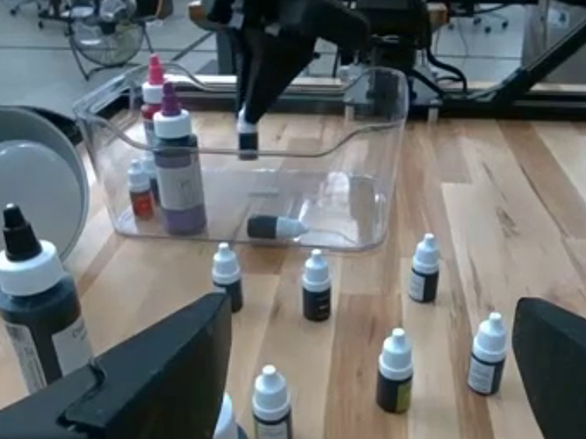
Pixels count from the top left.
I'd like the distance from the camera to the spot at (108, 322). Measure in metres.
0.370 metres
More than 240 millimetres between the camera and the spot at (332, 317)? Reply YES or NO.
YES
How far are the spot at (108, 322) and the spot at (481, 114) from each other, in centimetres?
55.9 centimetres
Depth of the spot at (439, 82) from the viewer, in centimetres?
77.4 centimetres
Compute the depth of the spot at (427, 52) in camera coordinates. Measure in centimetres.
75.7 centimetres
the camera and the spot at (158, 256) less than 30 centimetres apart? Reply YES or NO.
NO
